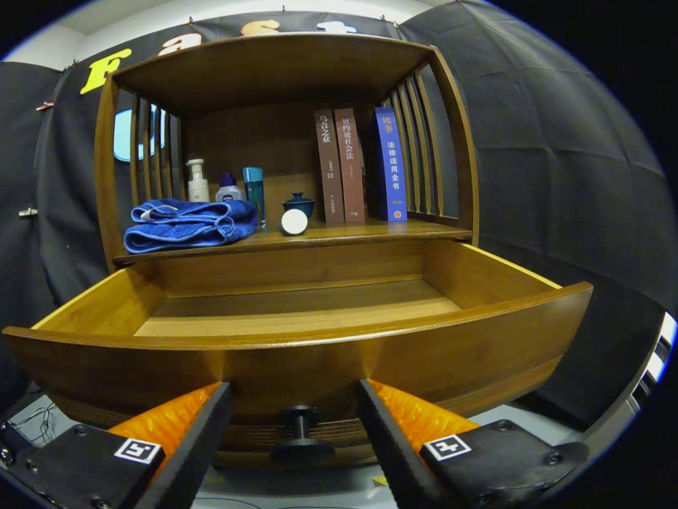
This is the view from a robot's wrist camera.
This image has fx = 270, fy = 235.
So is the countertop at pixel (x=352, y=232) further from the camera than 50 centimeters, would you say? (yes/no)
no
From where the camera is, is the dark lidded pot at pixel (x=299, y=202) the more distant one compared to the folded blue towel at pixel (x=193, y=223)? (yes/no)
yes
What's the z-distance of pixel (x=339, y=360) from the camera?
approx. 12.2 centimeters
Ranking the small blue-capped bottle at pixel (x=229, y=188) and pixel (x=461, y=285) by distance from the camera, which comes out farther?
the small blue-capped bottle at pixel (x=229, y=188)
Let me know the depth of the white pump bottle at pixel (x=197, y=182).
approx. 48.8 centimeters
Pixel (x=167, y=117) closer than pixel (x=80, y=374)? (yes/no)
no
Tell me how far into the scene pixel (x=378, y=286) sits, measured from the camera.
approx. 47.1 centimeters
